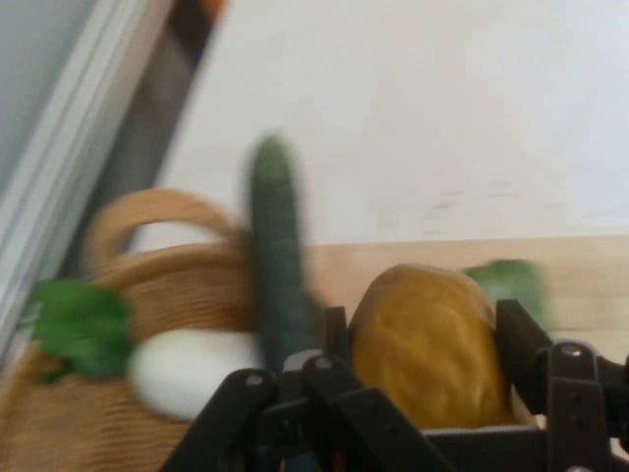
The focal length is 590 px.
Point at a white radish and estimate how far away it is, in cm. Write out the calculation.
Pixel: (187, 369)
Edge pixels: (143, 400), (228, 331)
Apparent size = √((228 − 143)² + (400 − 331)²) = 109 px
Physical size ≈ 7.2 cm
Depth = focal length × physical size / apparent size = 590 × 7.2 / 109 = 39.0 cm
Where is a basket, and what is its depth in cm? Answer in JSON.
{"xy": [147, 265], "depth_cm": 43.9}
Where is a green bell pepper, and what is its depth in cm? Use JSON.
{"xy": [505, 280], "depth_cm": 38.6}
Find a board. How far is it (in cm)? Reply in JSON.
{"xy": [580, 276], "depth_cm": 45.7}
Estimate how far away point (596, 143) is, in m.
0.515
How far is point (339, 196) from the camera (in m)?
0.540
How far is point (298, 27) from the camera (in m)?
0.646
